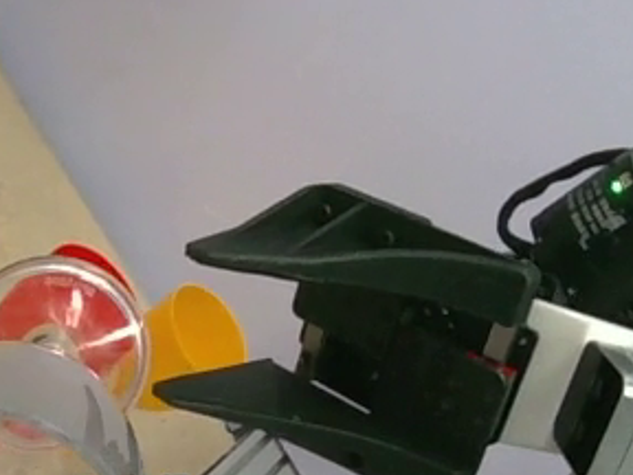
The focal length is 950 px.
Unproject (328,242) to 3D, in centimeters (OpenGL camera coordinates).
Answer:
(0.3, -0.3, -36.4)

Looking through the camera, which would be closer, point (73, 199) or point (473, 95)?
point (473, 95)

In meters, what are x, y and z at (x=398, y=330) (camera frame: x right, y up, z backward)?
(0.031, -0.037, -0.377)

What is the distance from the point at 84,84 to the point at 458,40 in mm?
373

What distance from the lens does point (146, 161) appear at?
96.0cm

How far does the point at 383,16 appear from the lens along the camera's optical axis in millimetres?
859

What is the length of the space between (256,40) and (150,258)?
0.817ft

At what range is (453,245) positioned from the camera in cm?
36.1

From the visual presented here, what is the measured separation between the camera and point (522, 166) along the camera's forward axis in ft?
2.812

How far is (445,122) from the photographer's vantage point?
0.865 m

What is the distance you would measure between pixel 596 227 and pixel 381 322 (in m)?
0.106

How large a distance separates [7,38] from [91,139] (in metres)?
0.140

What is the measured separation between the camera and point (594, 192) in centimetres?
42.6

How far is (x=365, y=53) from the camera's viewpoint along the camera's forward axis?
0.871m

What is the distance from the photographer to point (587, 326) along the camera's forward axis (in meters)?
0.354

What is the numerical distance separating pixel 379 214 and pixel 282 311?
0.576 metres

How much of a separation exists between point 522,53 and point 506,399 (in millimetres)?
531

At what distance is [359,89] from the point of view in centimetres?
88.0

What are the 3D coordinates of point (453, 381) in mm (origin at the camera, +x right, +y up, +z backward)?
(51, -55, -366)
